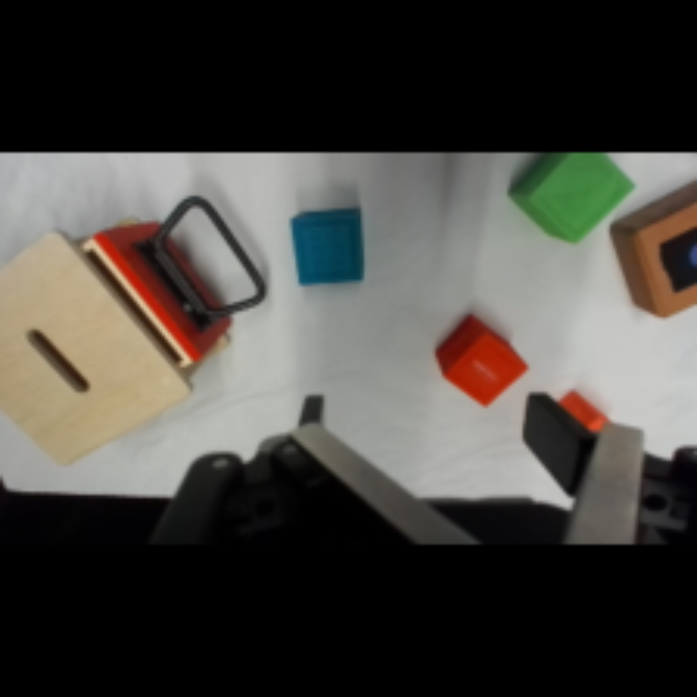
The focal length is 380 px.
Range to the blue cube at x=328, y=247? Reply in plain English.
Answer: That's 31.1 cm.
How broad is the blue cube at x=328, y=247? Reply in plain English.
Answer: Probably around 5.4 cm.
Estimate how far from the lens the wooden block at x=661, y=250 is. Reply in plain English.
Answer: 30.6 cm from the camera.
